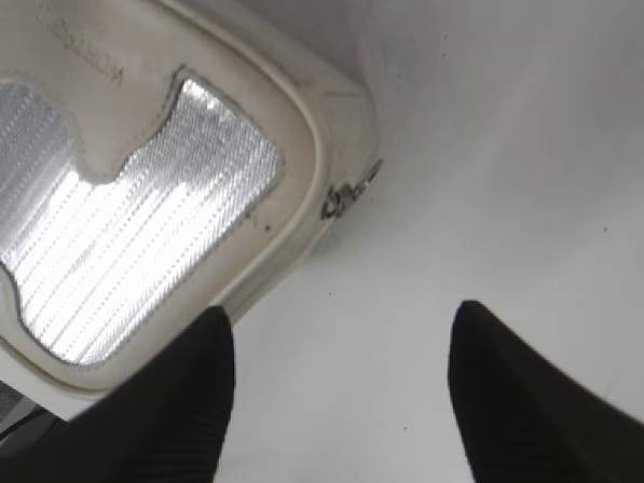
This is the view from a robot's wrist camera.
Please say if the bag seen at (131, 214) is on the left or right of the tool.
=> Left, no doubt.
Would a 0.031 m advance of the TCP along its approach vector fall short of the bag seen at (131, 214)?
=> Yes.
